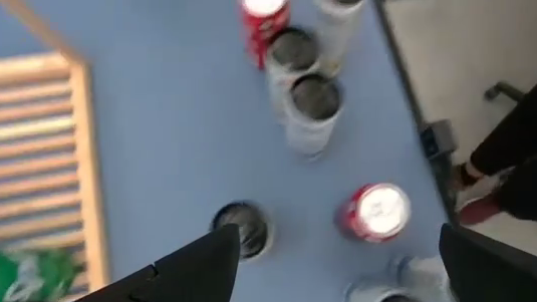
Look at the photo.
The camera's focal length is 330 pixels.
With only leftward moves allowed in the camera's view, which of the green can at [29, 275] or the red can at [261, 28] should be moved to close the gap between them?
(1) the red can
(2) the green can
(1) the red can
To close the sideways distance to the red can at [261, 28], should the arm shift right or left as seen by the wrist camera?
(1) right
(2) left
(2) left
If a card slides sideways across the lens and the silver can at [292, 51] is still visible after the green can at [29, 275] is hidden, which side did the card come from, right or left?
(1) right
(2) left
(2) left
